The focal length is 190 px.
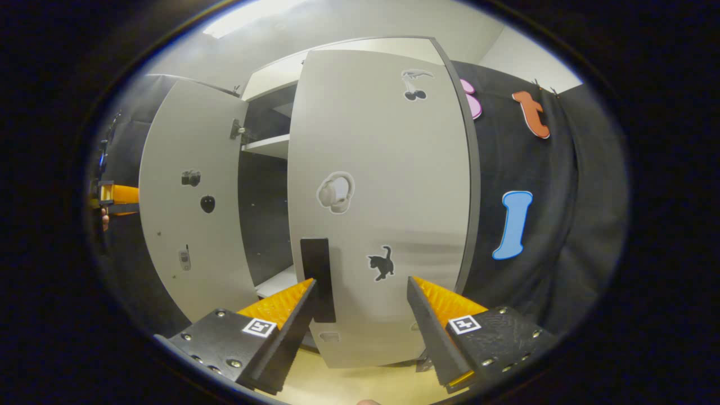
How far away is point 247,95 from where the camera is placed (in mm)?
340

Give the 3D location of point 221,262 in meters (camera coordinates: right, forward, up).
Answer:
(-0.321, 0.308, -0.147)

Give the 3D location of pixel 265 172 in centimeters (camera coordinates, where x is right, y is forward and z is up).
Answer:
(-28.4, 47.9, 11.6)

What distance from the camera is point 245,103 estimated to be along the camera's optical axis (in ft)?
1.117

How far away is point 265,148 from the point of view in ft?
1.308

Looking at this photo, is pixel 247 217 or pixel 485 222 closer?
pixel 247 217

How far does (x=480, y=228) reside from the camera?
1.847ft

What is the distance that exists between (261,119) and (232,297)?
1.832 ft

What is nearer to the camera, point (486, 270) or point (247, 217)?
point (247, 217)

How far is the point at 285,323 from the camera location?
7.6cm

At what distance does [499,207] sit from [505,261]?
0.914ft

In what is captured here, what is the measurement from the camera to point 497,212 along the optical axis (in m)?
0.530

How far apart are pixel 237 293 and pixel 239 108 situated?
0.543 m

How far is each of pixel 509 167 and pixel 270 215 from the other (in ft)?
2.796

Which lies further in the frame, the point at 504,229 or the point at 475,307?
the point at 504,229

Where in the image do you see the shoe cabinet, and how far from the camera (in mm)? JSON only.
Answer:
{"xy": [270, 146], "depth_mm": 383}

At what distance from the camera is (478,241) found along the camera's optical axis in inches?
22.57

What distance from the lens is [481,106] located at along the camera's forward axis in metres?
0.477
